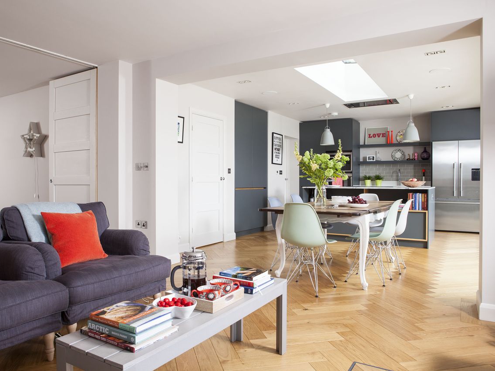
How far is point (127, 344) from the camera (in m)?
1.426
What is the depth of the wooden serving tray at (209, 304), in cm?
175.8
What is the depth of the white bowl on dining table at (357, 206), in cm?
411.7
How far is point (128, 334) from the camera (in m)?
1.433
